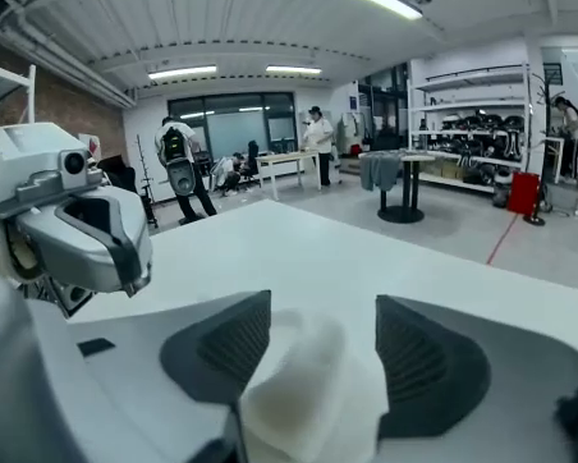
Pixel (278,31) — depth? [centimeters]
196.5cm

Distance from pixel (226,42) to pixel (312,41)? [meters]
1.424m

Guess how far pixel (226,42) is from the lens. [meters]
2.152m

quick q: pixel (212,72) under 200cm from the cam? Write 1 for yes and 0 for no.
0

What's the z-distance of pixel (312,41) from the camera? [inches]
88.7in

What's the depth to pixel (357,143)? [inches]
205.6in

